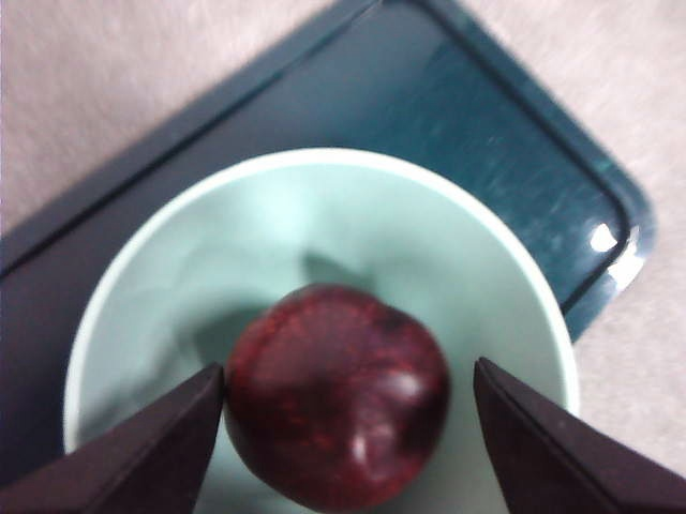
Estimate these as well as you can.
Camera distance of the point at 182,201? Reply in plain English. About 12.3 centimeters from the camera.
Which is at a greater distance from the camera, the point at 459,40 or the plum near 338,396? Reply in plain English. Probably the point at 459,40.
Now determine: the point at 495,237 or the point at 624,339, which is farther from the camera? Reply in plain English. That's the point at 624,339.
